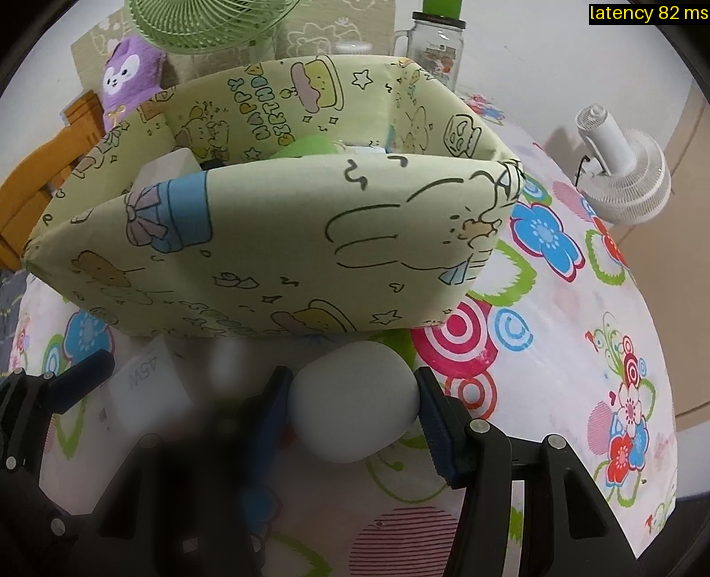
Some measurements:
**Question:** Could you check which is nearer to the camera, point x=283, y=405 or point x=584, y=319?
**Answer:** Point x=283, y=405.

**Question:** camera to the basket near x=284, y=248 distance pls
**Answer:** About 7.2 cm.

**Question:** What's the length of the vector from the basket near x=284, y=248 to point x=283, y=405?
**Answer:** About 6.3 cm.

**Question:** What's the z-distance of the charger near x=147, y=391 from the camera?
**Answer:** About 9.8 cm.

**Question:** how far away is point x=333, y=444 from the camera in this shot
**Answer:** About 9.4 cm.

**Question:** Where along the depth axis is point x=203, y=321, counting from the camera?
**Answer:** About 11.1 cm.

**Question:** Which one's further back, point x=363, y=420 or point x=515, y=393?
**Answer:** Point x=515, y=393.

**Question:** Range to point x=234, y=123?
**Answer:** About 15.5 cm.

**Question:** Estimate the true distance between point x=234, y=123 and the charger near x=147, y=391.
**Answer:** About 18.3 cm.

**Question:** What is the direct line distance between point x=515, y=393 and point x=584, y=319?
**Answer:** About 8.8 cm.

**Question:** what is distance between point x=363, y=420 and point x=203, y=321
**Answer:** About 8.1 cm.

